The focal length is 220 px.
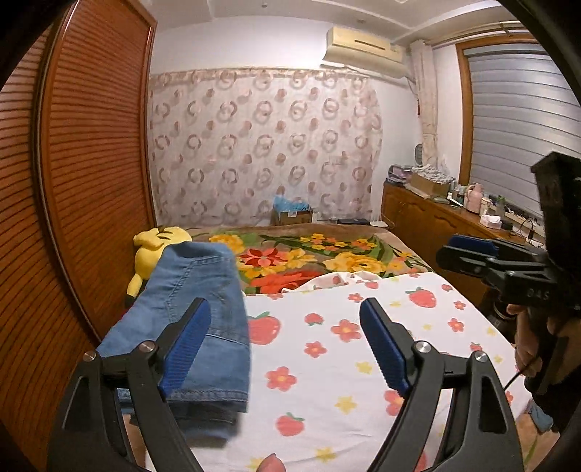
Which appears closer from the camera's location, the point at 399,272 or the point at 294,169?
the point at 399,272

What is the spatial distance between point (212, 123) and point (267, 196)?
86.2cm

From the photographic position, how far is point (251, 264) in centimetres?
105.8

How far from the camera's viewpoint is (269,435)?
197 mm

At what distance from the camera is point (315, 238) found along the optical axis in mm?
1352

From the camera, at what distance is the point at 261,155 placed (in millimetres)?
1926

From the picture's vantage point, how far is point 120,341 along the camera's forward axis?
19.6cm

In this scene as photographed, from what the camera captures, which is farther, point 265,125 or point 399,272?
point 265,125

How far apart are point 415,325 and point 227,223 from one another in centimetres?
197.2

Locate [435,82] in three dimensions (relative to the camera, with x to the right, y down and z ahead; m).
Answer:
(1.528, -1.650, 1.422)

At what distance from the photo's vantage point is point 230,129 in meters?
1.78

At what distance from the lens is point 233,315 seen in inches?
10.66

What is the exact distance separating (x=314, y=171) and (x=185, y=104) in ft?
4.57

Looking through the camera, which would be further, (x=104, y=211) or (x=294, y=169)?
(x=294, y=169)

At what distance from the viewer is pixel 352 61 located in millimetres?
1533

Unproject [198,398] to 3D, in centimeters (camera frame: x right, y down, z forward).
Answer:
(-8.4, 14.8, 17.1)

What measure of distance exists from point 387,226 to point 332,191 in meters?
0.70
